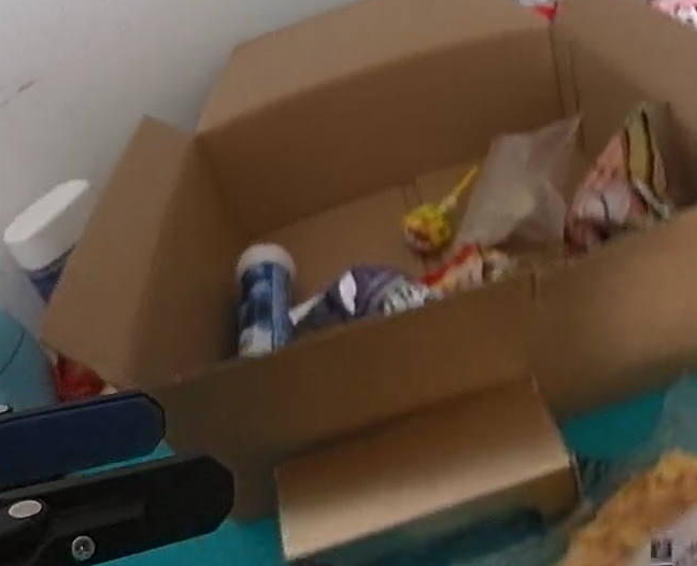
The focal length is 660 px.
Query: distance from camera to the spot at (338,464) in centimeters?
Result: The spot at (338,464) sits about 22.5cm away.
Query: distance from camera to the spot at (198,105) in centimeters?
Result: The spot at (198,105) sits about 61.5cm away.
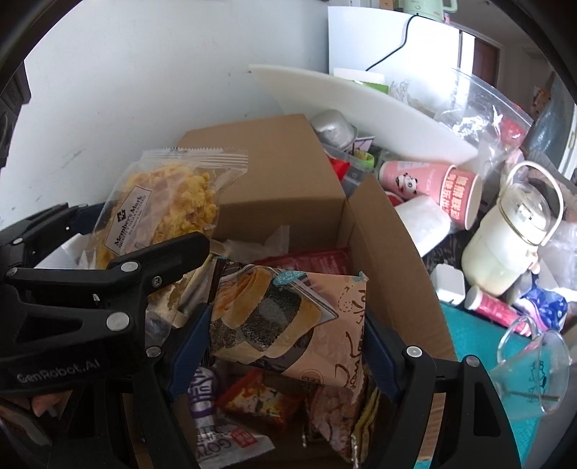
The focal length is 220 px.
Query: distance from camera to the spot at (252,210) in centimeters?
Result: The spot at (252,210) sits about 21.0cm away.
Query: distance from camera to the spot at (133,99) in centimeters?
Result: The spot at (133,99) sits about 24.7cm away.
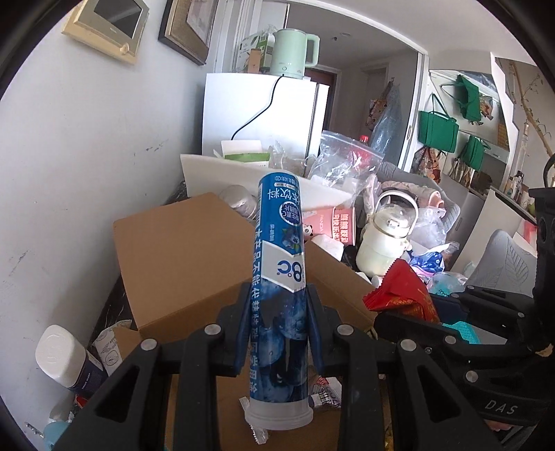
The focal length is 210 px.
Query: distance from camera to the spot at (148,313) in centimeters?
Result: The spot at (148,313) sits about 19.1cm away.
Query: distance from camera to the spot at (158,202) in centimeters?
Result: The spot at (158,202) sits about 58.9cm away.
